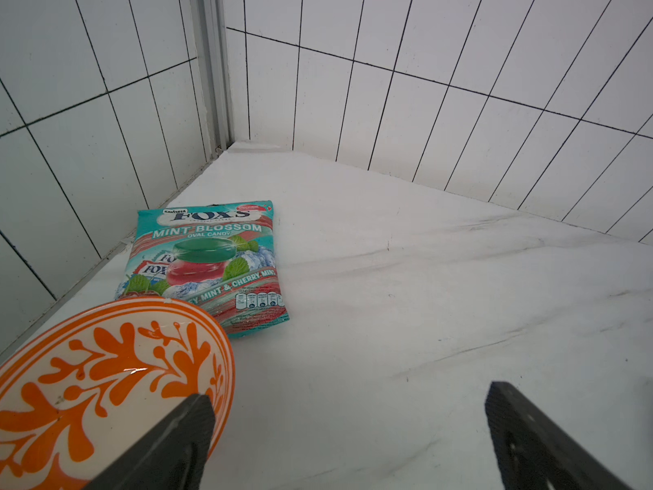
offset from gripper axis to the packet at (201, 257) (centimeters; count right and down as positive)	-11.4, 2.7
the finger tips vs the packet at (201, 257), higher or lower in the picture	lower
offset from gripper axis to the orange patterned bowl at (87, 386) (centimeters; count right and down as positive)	-14.0, 4.9
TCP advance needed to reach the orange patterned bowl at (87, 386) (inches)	1.7
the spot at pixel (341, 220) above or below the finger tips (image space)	above
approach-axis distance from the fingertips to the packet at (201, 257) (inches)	5.7
